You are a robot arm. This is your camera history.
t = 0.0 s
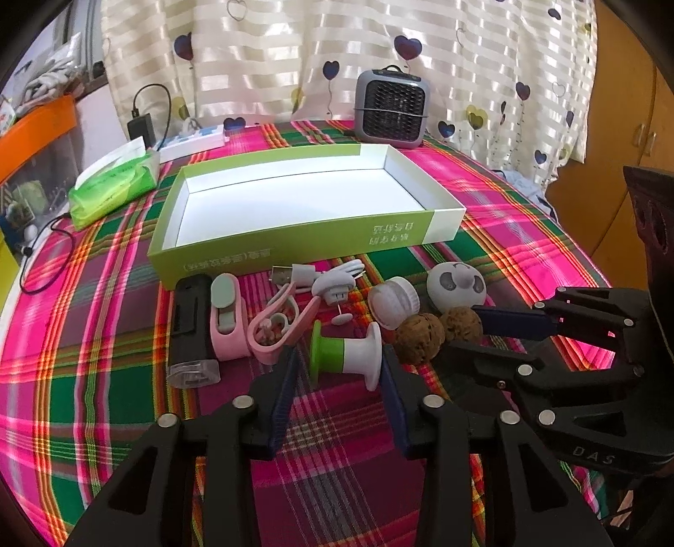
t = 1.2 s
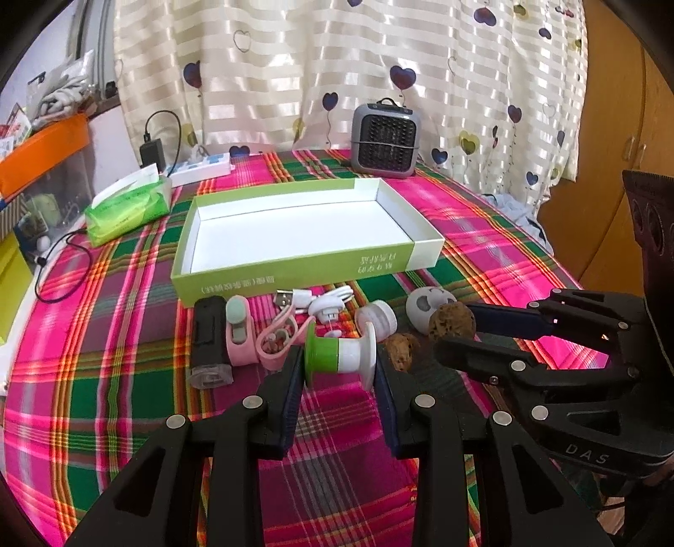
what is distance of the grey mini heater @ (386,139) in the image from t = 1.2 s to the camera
Measured from the camera, the grey mini heater @ (386,139) in the image from t = 1.2 s is 380 millimeters away.
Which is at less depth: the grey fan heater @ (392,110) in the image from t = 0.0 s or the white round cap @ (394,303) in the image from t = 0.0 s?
Between the grey fan heater @ (392,110) in the image from t = 0.0 s and the white round cap @ (394,303) in the image from t = 0.0 s, the one that comes first in depth is the white round cap.
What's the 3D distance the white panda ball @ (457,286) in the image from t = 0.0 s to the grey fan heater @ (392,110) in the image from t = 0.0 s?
The Euclidean distance from the white panda ball @ (457,286) in the image from t = 0.0 s to the grey fan heater @ (392,110) in the image from t = 0.0 s measures 324 millimeters.
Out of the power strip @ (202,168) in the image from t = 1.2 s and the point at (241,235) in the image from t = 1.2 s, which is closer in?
Depth-wise, of the power strip @ (202,168) in the image from t = 1.2 s and the point at (241,235) in the image from t = 1.2 s, the nearer is the point at (241,235) in the image from t = 1.2 s.
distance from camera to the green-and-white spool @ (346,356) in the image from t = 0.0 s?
The picture puts the green-and-white spool @ (346,356) in the image from t = 0.0 s at a depth of 112 millimeters.
